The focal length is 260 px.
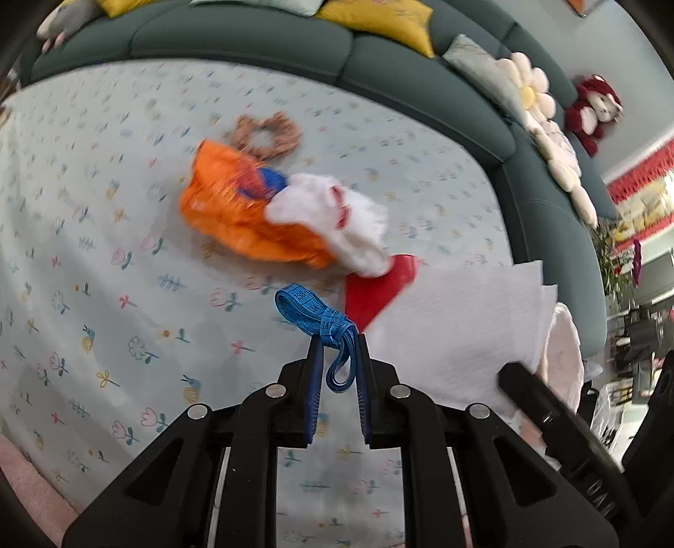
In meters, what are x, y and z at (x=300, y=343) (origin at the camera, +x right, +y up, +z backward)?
(-0.029, -0.053, -0.193)

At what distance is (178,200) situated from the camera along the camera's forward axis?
191 millimetres

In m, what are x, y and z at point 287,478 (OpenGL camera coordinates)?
(-0.039, -0.156, -0.150)

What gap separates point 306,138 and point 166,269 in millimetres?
204

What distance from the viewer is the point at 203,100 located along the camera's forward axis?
0.771ft

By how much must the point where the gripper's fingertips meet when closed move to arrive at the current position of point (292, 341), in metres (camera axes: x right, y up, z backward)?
(-0.035, -0.017, -0.061)

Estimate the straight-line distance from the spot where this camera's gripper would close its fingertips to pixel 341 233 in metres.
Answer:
0.085

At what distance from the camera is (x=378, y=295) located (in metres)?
0.199

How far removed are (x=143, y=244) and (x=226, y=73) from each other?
28.1 cm

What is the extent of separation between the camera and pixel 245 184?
0.643ft

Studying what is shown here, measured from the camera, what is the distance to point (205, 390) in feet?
0.505

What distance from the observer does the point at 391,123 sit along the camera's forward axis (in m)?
0.342

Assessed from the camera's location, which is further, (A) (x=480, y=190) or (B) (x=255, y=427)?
(A) (x=480, y=190)

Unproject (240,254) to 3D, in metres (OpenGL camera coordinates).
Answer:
(-0.078, 0.015, -0.198)

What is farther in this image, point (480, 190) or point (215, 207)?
point (480, 190)

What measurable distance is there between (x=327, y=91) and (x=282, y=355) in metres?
0.359

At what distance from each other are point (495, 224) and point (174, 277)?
42.5 centimetres

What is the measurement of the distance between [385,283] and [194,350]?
0.154 meters

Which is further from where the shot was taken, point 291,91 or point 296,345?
point 291,91

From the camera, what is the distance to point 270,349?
183 mm

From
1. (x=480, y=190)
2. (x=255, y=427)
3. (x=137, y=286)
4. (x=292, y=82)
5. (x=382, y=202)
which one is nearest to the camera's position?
(x=255, y=427)

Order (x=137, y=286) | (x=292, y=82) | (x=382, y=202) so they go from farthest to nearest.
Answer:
(x=292, y=82) > (x=382, y=202) > (x=137, y=286)

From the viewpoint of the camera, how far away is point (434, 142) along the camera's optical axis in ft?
1.209

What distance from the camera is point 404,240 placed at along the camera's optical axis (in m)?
0.266

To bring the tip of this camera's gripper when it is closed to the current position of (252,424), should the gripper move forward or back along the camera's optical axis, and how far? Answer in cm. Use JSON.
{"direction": "back", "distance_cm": 6.9}

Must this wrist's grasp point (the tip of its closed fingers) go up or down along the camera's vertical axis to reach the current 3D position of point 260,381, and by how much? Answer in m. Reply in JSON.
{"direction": "down", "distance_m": 0.043}

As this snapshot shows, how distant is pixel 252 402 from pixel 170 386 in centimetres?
12.5
